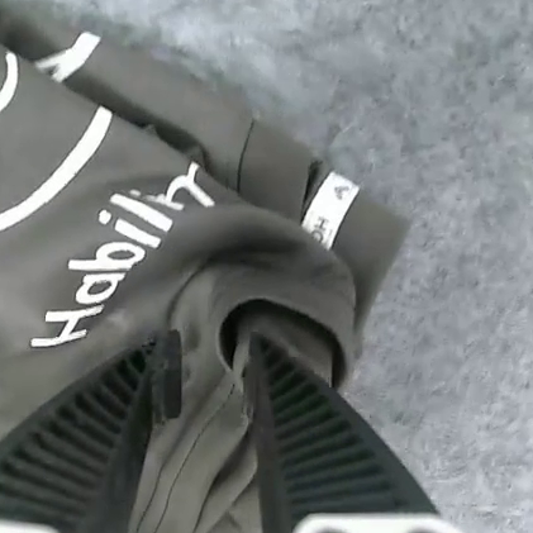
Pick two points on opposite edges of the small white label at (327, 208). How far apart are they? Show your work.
True span ~ 1.2 cm
Edges: (311, 201), (344, 217)
Span in pixels = sqrt((344 - 311)**2 + (217 - 201)**2) = 37 px
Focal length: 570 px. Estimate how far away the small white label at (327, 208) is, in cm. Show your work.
Distance = focal length * true span / span in pixels = 570 * 1.2 / 37 = 18.5 cm
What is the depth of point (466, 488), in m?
0.221
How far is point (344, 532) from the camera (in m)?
0.074
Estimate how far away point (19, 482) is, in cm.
8.4
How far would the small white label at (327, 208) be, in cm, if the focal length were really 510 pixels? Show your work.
Distance = focal length * true span / span in pixels = 510 * 1.2 / 37 = 16.5 cm
